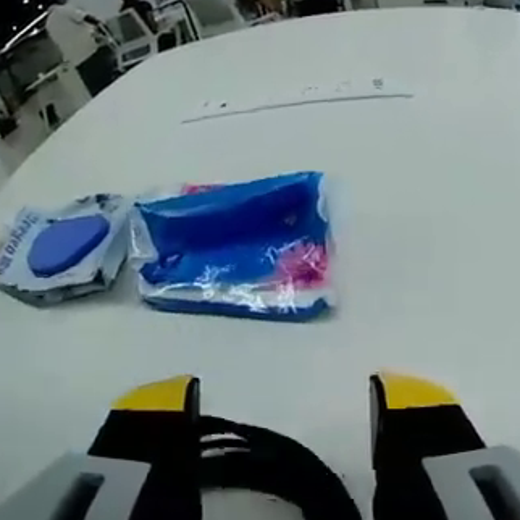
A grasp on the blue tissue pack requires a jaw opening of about 7.9 cm.
